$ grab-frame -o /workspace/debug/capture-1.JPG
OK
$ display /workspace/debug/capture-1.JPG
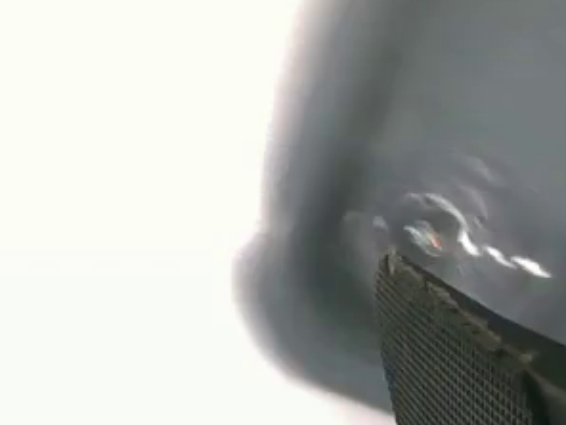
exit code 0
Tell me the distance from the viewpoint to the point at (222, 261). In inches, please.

17.3 in

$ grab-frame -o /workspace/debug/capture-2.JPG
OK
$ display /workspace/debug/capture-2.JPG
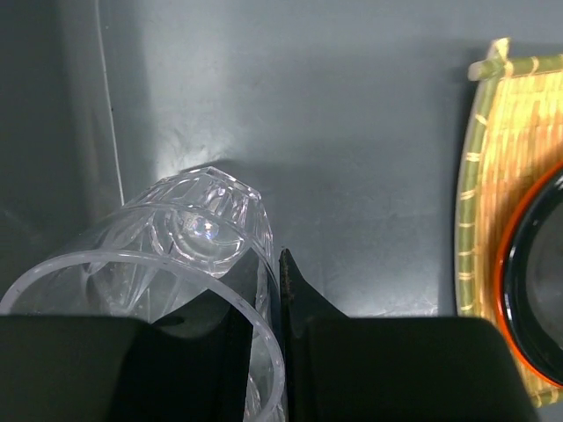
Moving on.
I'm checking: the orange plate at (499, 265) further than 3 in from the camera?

yes

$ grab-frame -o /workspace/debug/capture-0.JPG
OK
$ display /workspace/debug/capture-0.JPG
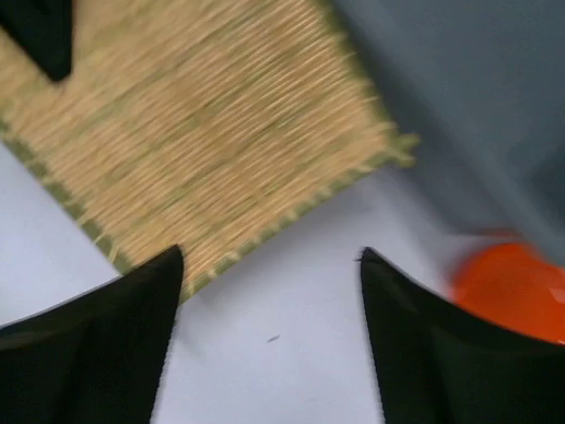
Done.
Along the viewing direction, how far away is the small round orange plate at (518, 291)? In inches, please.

15.5 in

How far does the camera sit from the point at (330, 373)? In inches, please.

14.1 in

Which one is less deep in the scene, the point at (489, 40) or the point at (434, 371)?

the point at (434, 371)

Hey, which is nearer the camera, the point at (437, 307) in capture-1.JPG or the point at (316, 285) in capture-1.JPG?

the point at (437, 307) in capture-1.JPG

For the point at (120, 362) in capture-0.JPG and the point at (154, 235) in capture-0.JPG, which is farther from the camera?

the point at (154, 235) in capture-0.JPG

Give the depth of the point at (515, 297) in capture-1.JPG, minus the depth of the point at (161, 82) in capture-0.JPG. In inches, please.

7.4 in

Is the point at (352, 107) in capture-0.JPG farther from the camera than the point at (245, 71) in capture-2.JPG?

yes

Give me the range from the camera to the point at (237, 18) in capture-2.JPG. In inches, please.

7.2 in

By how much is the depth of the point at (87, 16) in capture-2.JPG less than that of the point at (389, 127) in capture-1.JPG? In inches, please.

10.4 in

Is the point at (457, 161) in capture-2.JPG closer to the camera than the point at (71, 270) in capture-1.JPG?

yes

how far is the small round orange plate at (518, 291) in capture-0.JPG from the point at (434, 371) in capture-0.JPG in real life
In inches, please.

14.8 in

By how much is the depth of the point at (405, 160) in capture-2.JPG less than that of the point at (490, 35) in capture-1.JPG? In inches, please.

9.4 in

